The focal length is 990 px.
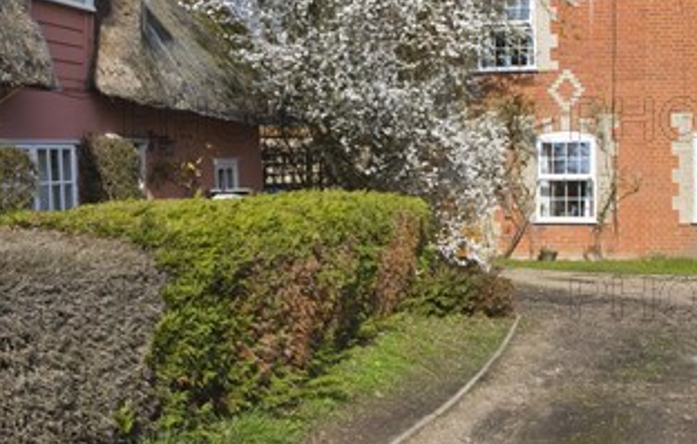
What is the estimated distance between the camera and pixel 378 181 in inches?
565

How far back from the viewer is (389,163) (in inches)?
558

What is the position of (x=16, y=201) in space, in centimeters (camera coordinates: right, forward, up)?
(-281, 841, 17)

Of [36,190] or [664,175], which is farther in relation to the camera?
[664,175]

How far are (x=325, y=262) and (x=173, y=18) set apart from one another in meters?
6.29

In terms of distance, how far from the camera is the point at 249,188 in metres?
15.8

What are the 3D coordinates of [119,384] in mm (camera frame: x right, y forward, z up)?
(-1276, 5588, -905)

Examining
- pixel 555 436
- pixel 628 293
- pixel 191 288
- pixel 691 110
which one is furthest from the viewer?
pixel 691 110

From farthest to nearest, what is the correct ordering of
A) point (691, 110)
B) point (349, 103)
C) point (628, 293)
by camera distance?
point (691, 110) > point (628, 293) > point (349, 103)

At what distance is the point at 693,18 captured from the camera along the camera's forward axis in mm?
20563

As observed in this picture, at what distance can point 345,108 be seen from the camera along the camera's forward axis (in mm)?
13446

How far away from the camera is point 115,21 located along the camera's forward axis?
11.1 meters

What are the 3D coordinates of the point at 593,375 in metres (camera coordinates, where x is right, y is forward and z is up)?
(2.46, 10.11, -1.54)

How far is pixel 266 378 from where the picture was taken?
24.6ft

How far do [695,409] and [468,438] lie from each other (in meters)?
2.36

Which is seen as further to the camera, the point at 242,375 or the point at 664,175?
the point at 664,175

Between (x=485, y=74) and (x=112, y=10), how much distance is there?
1196cm

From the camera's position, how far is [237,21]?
14067 millimetres

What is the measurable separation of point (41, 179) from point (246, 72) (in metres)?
4.83

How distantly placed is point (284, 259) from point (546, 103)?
15.0m

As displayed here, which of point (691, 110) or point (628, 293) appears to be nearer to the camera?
point (628, 293)

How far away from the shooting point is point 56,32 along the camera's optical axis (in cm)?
1030

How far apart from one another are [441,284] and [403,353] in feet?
9.90
